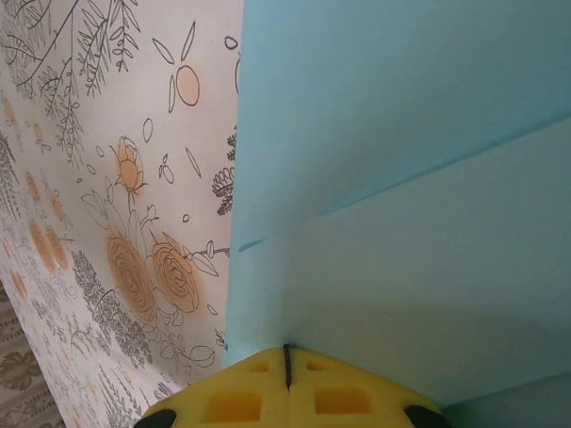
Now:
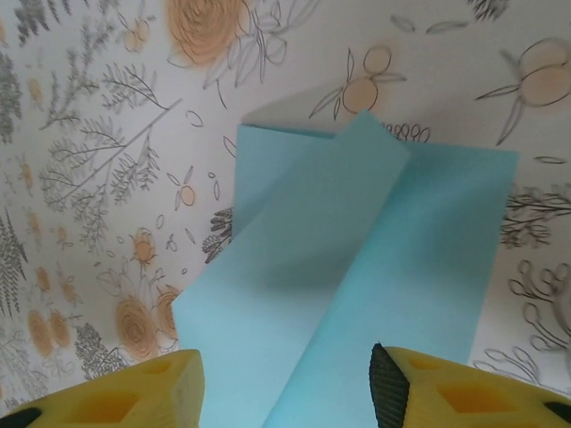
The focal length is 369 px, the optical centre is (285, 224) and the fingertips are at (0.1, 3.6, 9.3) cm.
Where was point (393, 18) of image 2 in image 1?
out of view
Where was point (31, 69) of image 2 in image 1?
out of view
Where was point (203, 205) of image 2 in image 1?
[215, 108]
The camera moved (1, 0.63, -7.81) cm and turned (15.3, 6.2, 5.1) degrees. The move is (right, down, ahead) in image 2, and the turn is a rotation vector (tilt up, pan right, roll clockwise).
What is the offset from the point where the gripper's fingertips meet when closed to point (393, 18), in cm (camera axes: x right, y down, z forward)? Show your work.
In image 1: out of view, so can't triangulate
Depth ≈ 10.4 cm
Right of the camera = (x − centre x) × depth ÷ focal length = (393 − 285) × 10.4 ÷ 369 = 3.0 cm
Down from the camera = (y − centre y) × depth ÷ focal length = (18 − 224) × 10.4 ÷ 369 = -5.8 cm
Offset = (right, down, depth) − fingertips = (3.0, -5.8, 10.4) − (0.1, 3.6, 9.3) = (2.9, -9.4, 1.1) cm
Would the fingertips close on that exact spot? no
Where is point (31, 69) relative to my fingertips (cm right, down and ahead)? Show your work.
In image 1: out of view, so can't triangulate
Depth ≈ 22.8 cm
Right of the camera ≈ -15.9 cm
Down from the camera ≈ -9.7 cm
Offset = (right, down, depth) − fingertips = (-15.9, -9.7, 22.8) − (0.1, 3.6, 9.3) = (-16.0, -13.3, 13.5) cm
Would the fingertips close on that exact spot? no
